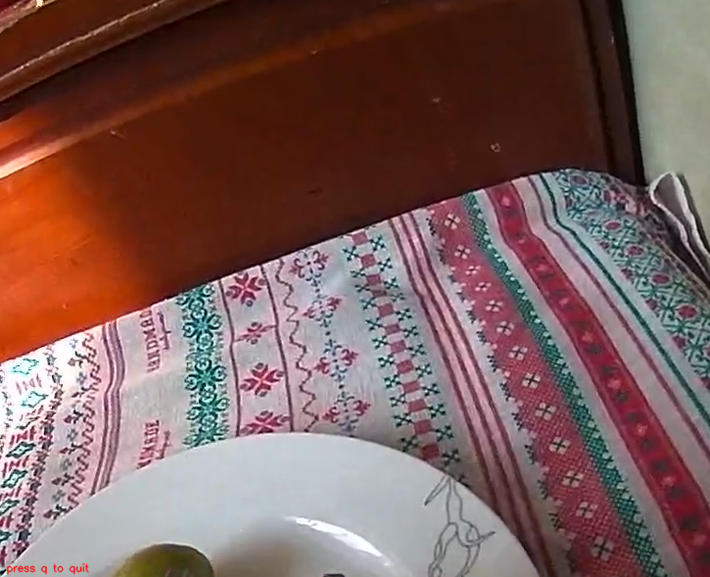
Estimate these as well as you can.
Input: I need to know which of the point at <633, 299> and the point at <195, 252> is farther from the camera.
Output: point at <195, 252>
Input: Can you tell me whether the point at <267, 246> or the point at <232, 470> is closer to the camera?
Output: point at <232, 470>
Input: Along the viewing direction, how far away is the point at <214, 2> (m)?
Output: 0.269
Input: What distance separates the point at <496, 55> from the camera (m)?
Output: 0.307
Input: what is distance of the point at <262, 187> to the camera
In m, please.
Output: 0.331
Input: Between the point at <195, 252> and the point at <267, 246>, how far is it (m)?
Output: 0.035
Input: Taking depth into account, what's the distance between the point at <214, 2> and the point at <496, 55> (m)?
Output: 0.121
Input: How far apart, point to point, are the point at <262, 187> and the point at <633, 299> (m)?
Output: 0.168
